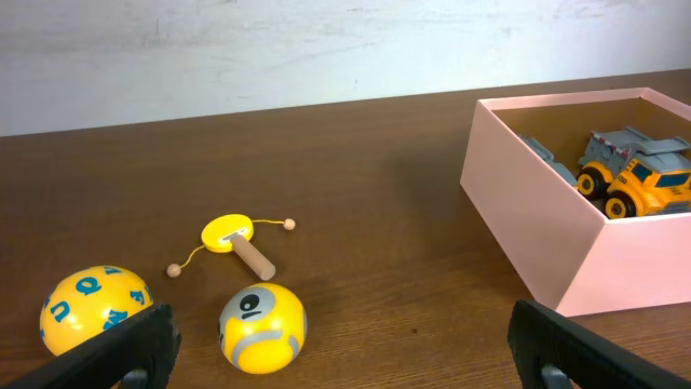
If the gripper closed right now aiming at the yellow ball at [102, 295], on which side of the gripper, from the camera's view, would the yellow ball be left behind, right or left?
left
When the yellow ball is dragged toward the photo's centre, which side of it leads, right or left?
right
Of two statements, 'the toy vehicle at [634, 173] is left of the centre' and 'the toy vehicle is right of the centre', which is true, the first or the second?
the second
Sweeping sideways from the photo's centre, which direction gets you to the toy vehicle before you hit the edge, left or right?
right
